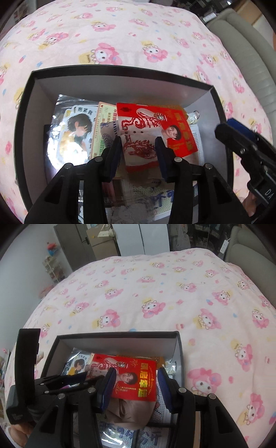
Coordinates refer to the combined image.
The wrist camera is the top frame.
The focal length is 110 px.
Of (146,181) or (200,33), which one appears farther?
(200,33)

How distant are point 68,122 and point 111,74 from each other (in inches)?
3.48

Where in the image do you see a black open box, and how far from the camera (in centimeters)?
(121,69), 11.3 centimeters

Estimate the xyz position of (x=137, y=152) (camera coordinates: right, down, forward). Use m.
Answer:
(-0.001, 0.047, 0.117)

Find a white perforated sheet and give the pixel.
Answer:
(196, 143)

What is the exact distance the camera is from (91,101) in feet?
0.486

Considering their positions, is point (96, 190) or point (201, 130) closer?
point (96, 190)

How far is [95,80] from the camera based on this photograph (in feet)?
0.397

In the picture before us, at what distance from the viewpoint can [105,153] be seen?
8.9 cm

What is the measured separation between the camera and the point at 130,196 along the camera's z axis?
113mm

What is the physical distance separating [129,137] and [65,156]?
9.2cm

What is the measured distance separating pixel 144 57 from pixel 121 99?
0.160m

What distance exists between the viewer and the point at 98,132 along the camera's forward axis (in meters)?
0.136

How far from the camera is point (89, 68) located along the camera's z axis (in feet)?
0.339

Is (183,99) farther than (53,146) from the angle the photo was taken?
Yes

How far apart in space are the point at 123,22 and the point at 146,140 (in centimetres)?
41.3

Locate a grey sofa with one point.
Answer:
(250, 52)

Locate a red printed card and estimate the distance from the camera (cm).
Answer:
[155, 131], 13.6 cm

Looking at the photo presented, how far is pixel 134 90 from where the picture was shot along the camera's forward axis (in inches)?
6.09

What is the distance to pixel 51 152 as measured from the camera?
0.103 m

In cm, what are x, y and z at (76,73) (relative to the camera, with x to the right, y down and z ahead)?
(-7.0, -4.5, 10.3)

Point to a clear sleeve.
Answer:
[75,131]

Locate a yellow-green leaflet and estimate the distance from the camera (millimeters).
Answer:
(97, 136), 133 millimeters
